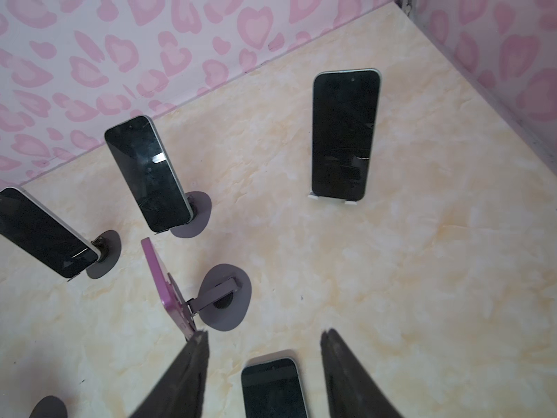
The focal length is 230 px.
Q: Is the tool tip left of the purple phone at [175, 307]?
A: no
Q: fingertips to the dark phone at [10, 212] under 10 inches?
A: no
Q: Is the grey round-based stand at [198, 198] less than 20 inches away from the gripper tips or not?
A: yes
Q: How far away does the purple phone at [175, 307] sit from the point where this was shot, in inches?
A: 7.5 inches
